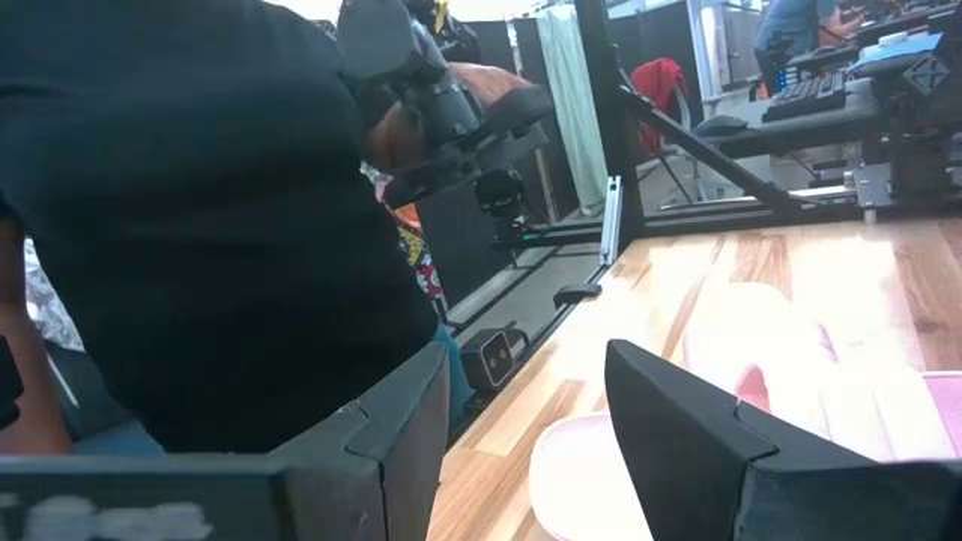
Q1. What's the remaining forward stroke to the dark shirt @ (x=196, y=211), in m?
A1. ~0.26 meters

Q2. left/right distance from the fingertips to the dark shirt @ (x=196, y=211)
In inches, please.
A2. left: 9 inches

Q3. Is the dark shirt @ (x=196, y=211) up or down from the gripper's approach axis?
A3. down

